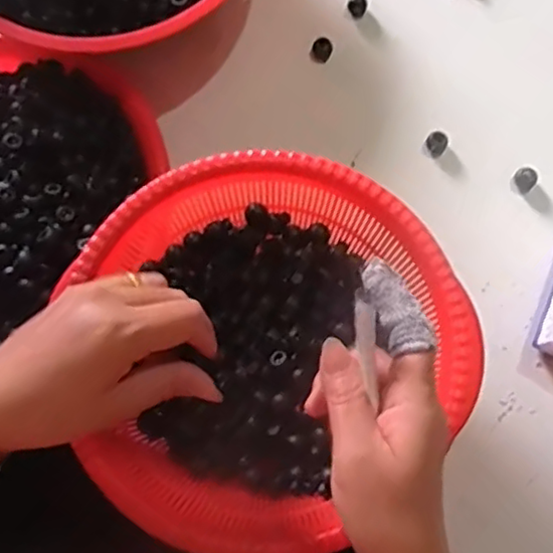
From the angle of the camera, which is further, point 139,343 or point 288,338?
point 288,338

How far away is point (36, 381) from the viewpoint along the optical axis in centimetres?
30.2

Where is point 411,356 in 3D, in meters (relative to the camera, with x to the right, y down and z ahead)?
(0.065, 0.038, 0.314)

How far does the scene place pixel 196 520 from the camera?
1.190ft

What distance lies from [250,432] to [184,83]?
0.278 metres

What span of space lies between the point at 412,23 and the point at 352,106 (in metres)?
0.082

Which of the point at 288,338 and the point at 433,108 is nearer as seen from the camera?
the point at 288,338

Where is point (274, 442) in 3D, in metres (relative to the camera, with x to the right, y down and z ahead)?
(-0.001, 0.109, 0.426)

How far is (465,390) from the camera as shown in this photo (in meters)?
0.370

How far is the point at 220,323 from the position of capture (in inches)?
17.69

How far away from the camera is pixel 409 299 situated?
0.327 m

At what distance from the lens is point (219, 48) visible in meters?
0.531

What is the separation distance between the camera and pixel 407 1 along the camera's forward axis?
1.734 ft

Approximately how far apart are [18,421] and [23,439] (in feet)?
0.039

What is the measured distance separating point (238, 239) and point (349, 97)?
0.158 meters

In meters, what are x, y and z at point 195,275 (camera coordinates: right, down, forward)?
(-0.056, 0.000, 0.456)

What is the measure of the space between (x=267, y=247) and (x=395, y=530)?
0.740 feet

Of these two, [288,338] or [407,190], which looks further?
[407,190]

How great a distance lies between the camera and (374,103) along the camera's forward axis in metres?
0.516

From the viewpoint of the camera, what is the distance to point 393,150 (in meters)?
0.505

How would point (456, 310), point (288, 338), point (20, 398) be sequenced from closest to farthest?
point (20, 398) < point (456, 310) < point (288, 338)

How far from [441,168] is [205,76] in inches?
7.85

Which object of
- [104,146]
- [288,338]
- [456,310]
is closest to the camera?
[456,310]
